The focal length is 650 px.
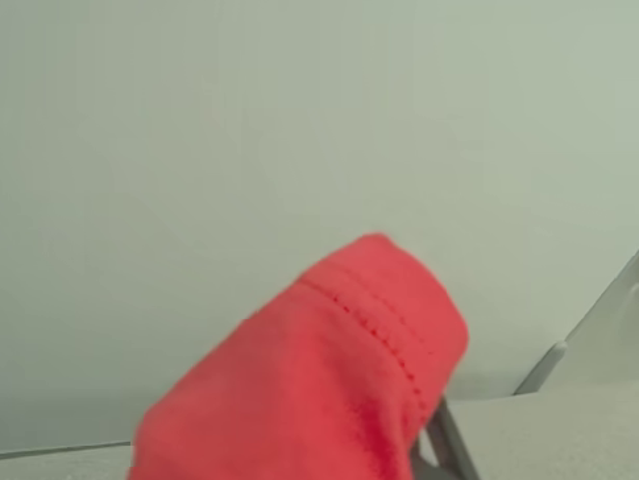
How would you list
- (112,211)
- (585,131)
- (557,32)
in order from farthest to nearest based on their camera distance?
1. (585,131)
2. (557,32)
3. (112,211)

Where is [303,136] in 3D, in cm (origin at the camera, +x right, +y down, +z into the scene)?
(-1.2, -8.6, 57.3)

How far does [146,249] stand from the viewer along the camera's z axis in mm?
561

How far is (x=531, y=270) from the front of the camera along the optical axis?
884 millimetres

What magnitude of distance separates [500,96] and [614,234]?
0.409 m

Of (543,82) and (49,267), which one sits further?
(543,82)

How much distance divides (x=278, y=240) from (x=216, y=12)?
219 millimetres

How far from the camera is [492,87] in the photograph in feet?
2.118

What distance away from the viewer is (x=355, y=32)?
0.536m

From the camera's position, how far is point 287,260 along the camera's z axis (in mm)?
648

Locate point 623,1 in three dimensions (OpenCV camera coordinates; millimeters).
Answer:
(306, -237, 662)

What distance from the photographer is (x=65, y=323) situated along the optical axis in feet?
1.850

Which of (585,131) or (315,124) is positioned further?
(585,131)

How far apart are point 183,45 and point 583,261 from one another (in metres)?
0.693

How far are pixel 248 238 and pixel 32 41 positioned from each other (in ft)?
0.792

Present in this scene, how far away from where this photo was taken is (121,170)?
509 mm

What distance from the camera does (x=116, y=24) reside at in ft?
1.474

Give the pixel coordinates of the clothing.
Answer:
[285,421]
